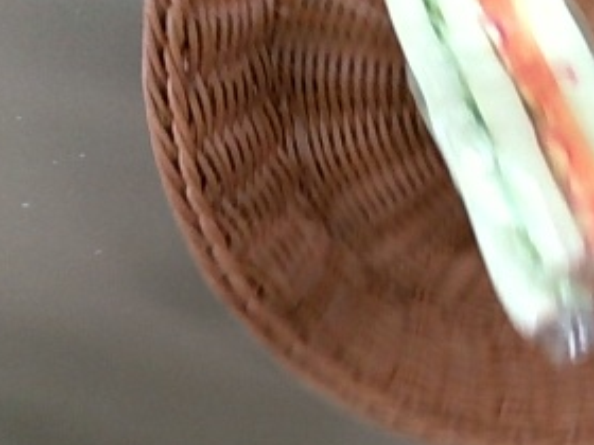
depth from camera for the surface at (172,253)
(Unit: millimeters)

371

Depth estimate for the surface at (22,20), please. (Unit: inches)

13.6

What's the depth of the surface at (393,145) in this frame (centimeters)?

32.2

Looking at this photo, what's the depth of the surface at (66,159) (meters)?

0.363

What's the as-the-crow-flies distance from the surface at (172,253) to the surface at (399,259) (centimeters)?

10.1

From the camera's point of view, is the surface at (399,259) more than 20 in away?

No

